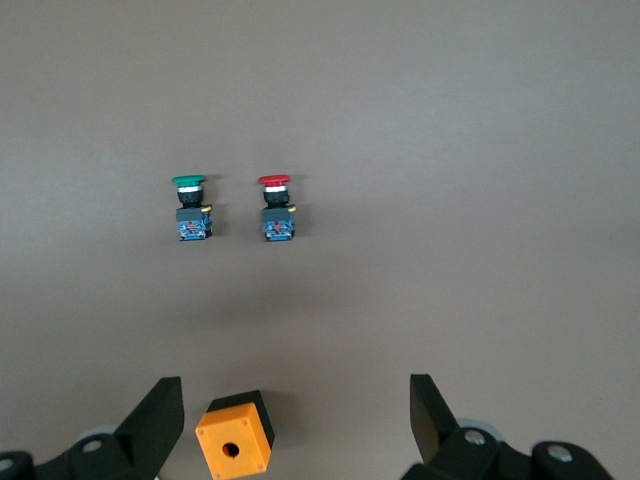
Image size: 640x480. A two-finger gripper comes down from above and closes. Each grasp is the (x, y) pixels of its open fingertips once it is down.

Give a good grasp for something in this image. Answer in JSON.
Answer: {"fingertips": [[256, 209], [304, 205]]}

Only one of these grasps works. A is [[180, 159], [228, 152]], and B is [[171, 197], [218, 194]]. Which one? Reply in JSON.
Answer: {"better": "B", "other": "misses"}

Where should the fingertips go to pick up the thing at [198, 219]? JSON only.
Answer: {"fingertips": [[196, 171], [208, 241]]}

